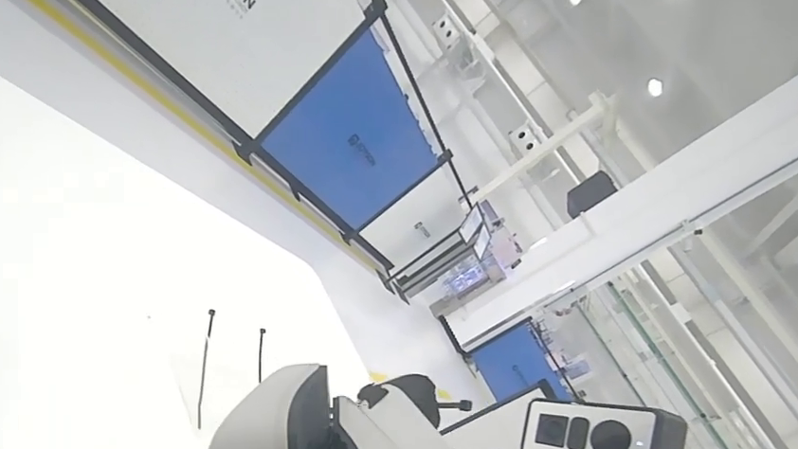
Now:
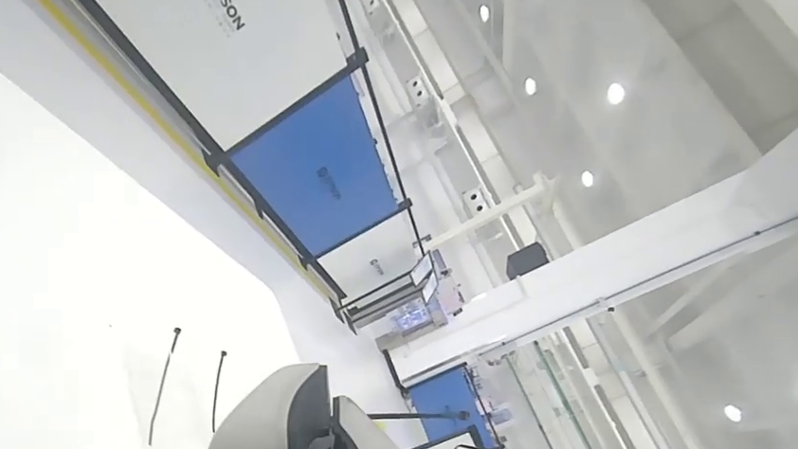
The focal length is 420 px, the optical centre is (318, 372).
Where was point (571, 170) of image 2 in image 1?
[633, 81]
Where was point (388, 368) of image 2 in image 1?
[446, 334]
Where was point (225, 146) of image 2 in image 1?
[253, 133]
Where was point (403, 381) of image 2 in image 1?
[463, 345]
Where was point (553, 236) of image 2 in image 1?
[619, 160]
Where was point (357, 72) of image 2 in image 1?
[377, 24]
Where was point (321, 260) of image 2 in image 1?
[364, 232]
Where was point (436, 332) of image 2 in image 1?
[494, 288]
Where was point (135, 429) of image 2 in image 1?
[182, 420]
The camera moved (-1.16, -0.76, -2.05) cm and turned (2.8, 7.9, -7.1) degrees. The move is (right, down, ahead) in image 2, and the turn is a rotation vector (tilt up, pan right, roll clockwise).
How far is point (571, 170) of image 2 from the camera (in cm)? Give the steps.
In image 1: (633, 81)
Lens distortion: small
Corrected for the turn = (633, 81) rotated by (-2.8, -7.9, 7.1) degrees = (571, 167)
Shift in y = 167 - 170 = -3 px, too small to triangulate
Depth: about 368.8 cm
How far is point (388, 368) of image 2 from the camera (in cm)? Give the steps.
In image 1: (446, 334)
Lens distortion: small
Corrected for the turn = (446, 334) rotated by (-2.8, -7.9, 7.1) degrees = (387, 368)
Shift in x = 387 - 388 = -1 px, too small to triangulate
Depth: about 385.3 cm
